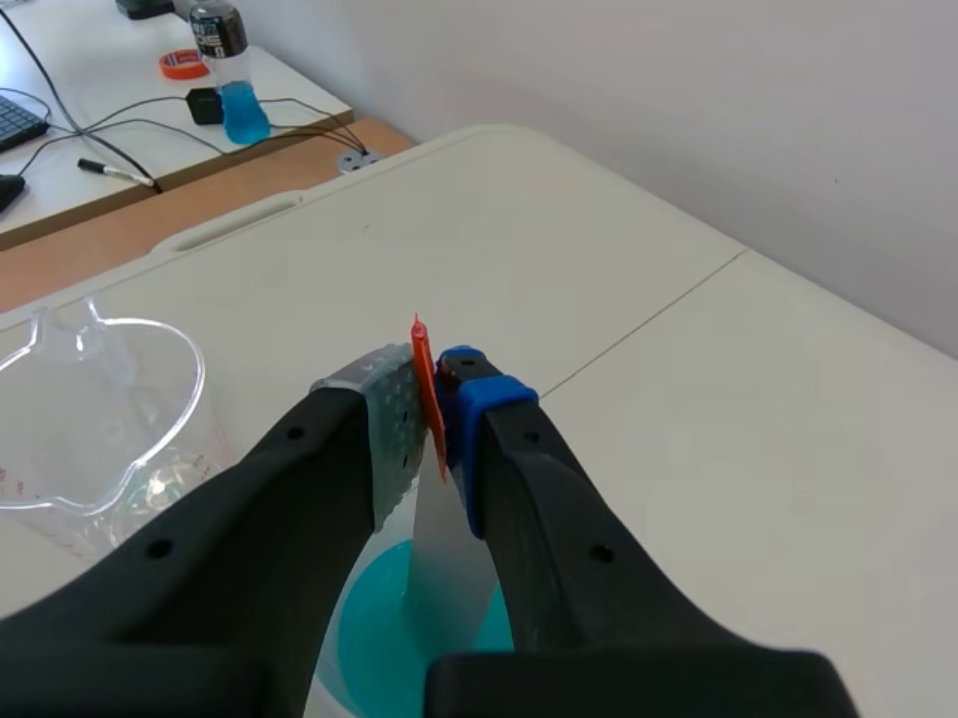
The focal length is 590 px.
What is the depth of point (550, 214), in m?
0.450
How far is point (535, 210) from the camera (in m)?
0.453
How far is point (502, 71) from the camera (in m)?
0.722
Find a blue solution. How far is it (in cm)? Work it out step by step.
Location: (244, 118)
Opposite edges: (225, 121), (258, 104)
Apparent span = sqrt((258 - 225)**2 + (121 - 104)**2) = 37 px
Real span ~ 5.9 cm
Depth = focal length * real span / apparent span = 590 * 5.9 / 37 = 94.1 cm
